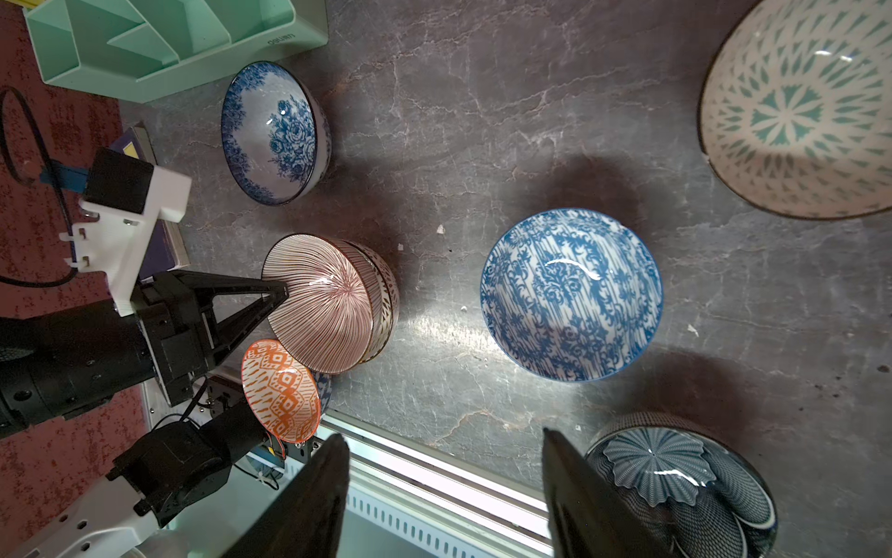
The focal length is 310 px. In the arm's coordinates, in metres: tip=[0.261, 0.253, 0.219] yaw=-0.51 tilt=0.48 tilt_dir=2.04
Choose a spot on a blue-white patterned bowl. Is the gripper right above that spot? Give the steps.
Blue-white patterned bowl: at (571, 285)
Going straight down, the gripper lands at: (530, 292)
Offset right in the image: about 0.032 m
Offset up in the image: about 0.008 m
Image right, in the arm's axes = (cos(yaw), sin(yaw)) = (cos(-0.51), sin(-0.51)) = (0.873, -0.488)
Image up, in the arm's axes = (-sin(yaw), cos(yaw)) = (0.488, 0.873)
Move = offset right * image right + offset up * image up = 0.032 * (0.873, -0.488) + 0.008 * (0.488, 0.873) = (0.032, -0.009) m
Goal = tip + move = (0.261, 0.253) + (0.032, -0.009) = (0.293, 0.244) m
Length of the move = sqrt(0.032^2 + (-0.009)^2) = 0.033 m
Lined up (within 0.02 m)? 0.033 >= 0.02, so no
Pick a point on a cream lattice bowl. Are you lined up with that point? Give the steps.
Cream lattice bowl: at (797, 89)
Going straight down, the gripper lands at: (530, 292)
Offset right in the image: about 0.150 m
Offset up in the image: about 0.134 m
Image right, in the arm's axes = (cos(yaw), sin(yaw)) = (cos(-0.51), sin(-0.51)) = (0.873, -0.488)
Image up, in the arm's axes = (-sin(yaw), cos(yaw)) = (0.488, 0.873)
Move = offset right * image right + offset up * image up = 0.150 * (0.873, -0.488) + 0.134 * (0.488, 0.873) = (0.196, 0.044) m
Goal = tip + move = (0.261, 0.253) + (0.196, 0.044) = (0.457, 0.297) m
Length of the move = sqrt(0.196^2 + 0.044^2) = 0.201 m
Lined up (within 0.02 m)? 0.201 >= 0.02, so no
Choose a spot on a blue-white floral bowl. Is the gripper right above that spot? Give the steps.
Blue-white floral bowl: at (274, 124)
Going straight down, the gripper lands at: (530, 292)
Offset right in the image: about -0.269 m
Offset up in the image: about 0.144 m
Image right, in the arm's axes = (cos(yaw), sin(yaw)) = (cos(-0.51), sin(-0.51)) = (0.873, -0.488)
Image up, in the arm's axes = (-sin(yaw), cos(yaw)) = (0.488, 0.873)
Move = offset right * image right + offset up * image up = -0.269 * (0.873, -0.488) + 0.144 * (0.488, 0.873) = (-0.165, 0.257) m
Goal = tip + move = (0.261, 0.253) + (-0.165, 0.257) = (0.096, 0.510) m
Length of the move = sqrt((-0.165)^2 + 0.257^2) = 0.305 m
Lined up (within 0.02 m)? 0.305 >= 0.02, so no
